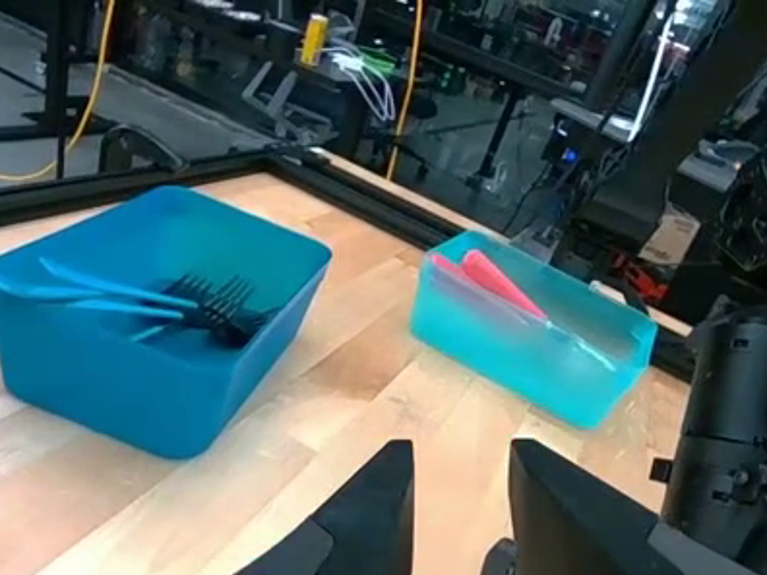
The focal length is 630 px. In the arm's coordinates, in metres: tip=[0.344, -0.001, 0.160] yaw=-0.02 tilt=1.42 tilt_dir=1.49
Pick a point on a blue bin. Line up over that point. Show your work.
Blue bin: pixel (155, 390)
Where the gripper would land: below the picture
Error right in the picture: about -0.086 m
Error up in the picture: about 0.157 m
Picture right, in the arm's axes = (cos(yaw), sin(yaw)) = (cos(-0.02), sin(-0.02)) = (1.000, -0.020)
Picture up, in the arm's axes = (-sin(yaw), cos(yaw)) = (0.020, 1.000)
Move = error right * picture right + error up * picture up = -0.086 * (1.000, -0.020) + 0.157 * (0.020, 1.000) = (-0.083, 0.159) m
Target = tip + move = (0.344, -0.001) + (-0.083, 0.159) = (0.261, 0.158) m
Distance to move = sqrt((-0.083)^2 + 0.159^2) = 0.179 m
Already lined up (within 0.02 m)? 0.179 >= 0.02, so no
